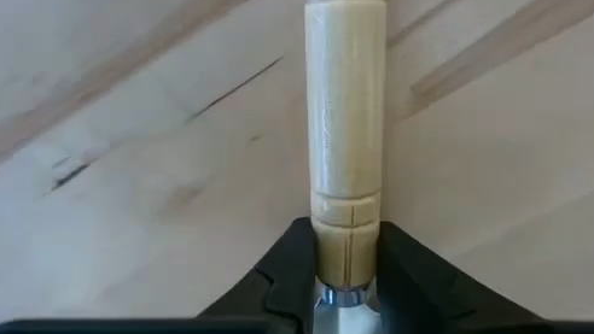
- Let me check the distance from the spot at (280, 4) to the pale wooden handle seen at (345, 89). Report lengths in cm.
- The distance is about 1.9 cm.
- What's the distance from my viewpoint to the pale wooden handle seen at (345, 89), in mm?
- That's 73 mm.
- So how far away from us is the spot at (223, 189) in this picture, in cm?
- Looks like 8.3 cm.
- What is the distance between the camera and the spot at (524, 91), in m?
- Maybe 0.072 m.
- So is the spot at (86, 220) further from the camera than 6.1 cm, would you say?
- yes
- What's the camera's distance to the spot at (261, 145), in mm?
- The spot at (261, 145) sits about 78 mm away.
